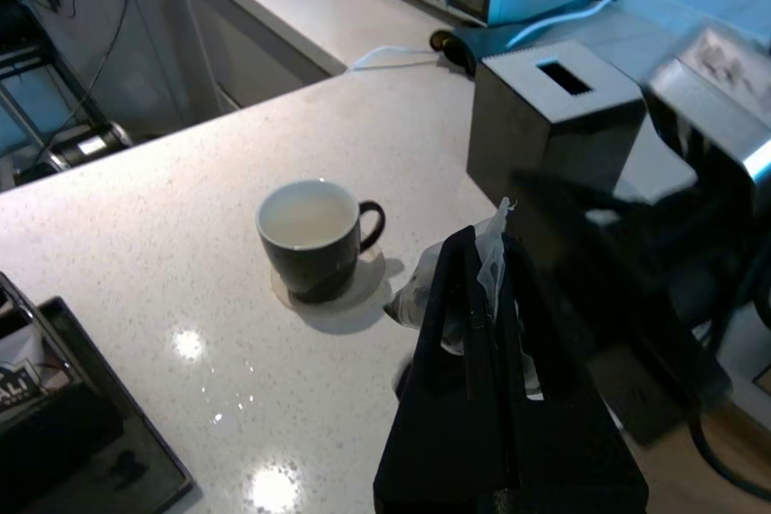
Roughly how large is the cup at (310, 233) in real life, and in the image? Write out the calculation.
Physical size ≈ 10.1 cm
Edge pixels: (281, 279), (342, 186)
Apparent size = √((342 - 281)² + (279 - 186)²) = 111 px
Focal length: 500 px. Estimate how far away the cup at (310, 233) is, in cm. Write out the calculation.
Depth = focal length × physical size / apparent size = 500 × 10.1 / 111 = 45.5 cm
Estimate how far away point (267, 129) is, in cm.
66.0
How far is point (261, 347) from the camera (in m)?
0.456
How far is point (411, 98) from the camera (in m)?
0.719
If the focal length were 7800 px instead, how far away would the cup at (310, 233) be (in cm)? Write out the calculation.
Depth = focal length × physical size / apparent size = 7800 × 10.1 / 111 = 709.7 cm
